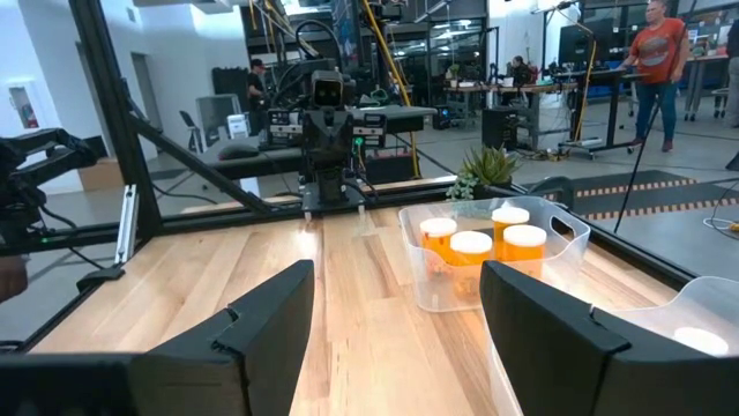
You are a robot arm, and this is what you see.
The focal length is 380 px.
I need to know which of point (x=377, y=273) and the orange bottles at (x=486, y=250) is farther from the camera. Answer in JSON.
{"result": "point (x=377, y=273)"}
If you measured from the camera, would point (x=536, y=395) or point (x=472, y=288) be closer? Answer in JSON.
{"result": "point (x=536, y=395)"}
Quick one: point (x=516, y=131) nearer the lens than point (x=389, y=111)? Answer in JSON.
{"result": false}
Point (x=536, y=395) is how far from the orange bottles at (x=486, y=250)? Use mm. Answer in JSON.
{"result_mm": 333}
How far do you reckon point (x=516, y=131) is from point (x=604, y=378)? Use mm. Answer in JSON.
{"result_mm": 4868}
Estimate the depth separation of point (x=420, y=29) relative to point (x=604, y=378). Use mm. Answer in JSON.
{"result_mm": 4605}
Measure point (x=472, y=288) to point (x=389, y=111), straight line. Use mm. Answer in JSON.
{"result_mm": 1001}
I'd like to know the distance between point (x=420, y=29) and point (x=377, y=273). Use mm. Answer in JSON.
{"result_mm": 4812}
